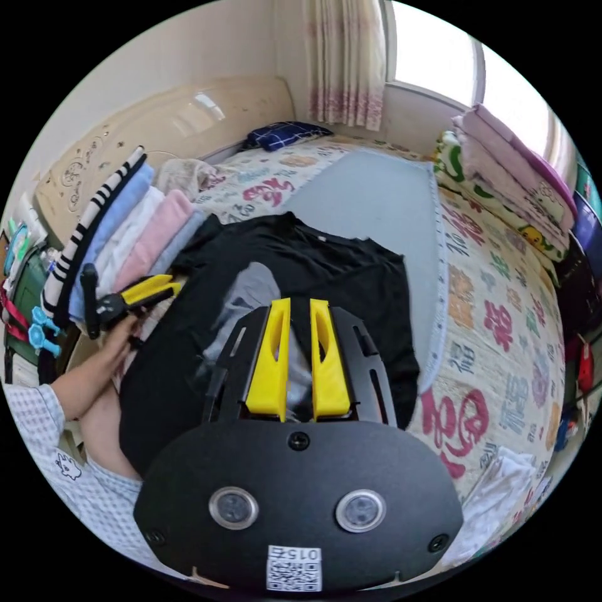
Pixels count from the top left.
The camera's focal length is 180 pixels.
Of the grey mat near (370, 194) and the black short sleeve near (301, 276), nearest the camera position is the black short sleeve.
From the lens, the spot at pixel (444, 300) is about 455 millimetres away.
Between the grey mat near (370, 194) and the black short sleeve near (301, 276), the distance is 610 millimetres.
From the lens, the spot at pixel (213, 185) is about 896 millimetres away.
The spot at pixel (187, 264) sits 549 millimetres from the camera.
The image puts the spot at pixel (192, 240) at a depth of 593 millimetres.
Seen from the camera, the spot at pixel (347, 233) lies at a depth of 583 millimetres.
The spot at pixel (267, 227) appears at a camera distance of 604 millimetres.
